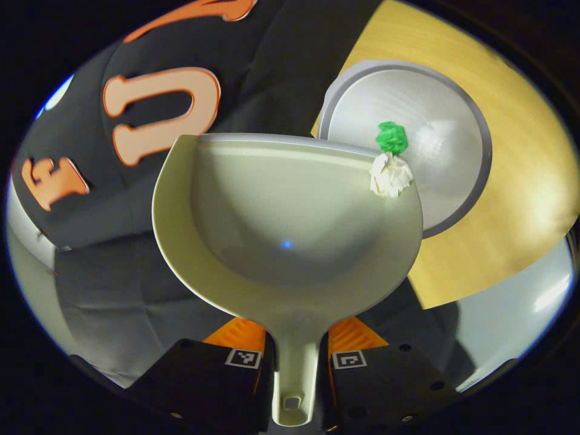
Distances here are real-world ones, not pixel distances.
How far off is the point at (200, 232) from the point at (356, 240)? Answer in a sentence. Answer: The distance is about 12.5 centimetres.
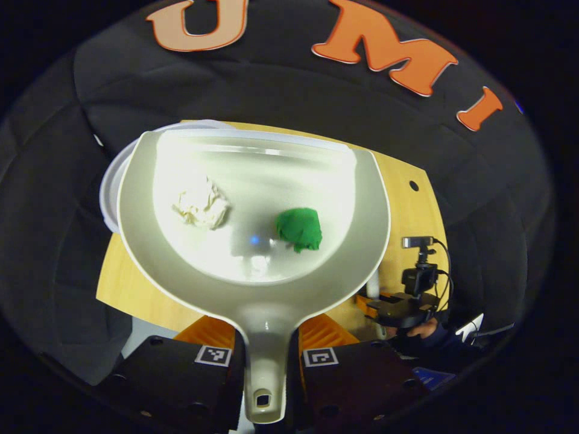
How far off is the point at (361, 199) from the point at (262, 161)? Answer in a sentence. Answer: The distance is about 9.4 centimetres.
